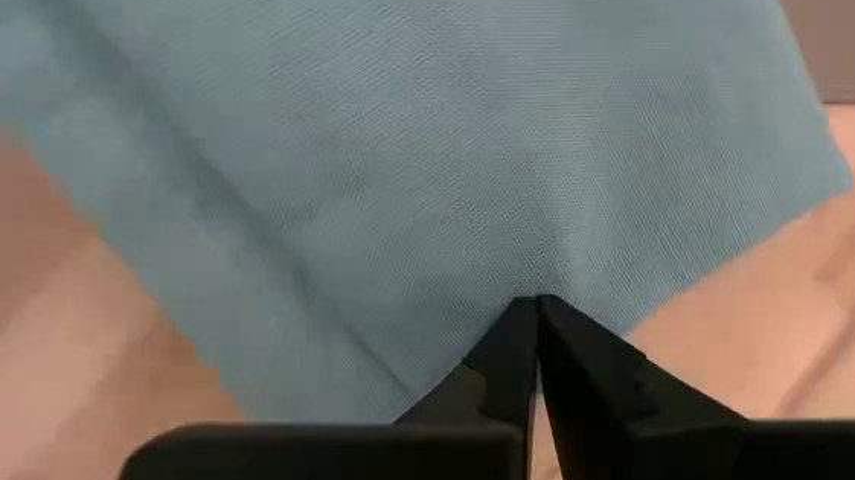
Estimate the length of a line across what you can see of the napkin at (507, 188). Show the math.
Physical span: about 16.0 cm
Endpoints: (69, 188), (851, 188)
Apparent span = 851 - 69 = 782 px
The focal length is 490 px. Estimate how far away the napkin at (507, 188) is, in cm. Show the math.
Distance = focal length * physical span / apparent span = 490 * 16.0 / 782 = 10.0 cm
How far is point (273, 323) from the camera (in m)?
0.096
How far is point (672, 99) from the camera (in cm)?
10.7
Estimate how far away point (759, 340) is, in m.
0.121
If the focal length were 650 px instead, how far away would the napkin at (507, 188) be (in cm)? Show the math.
Distance = focal length * physical span / apparent span = 650 * 16.0 / 782 = 13.3 cm
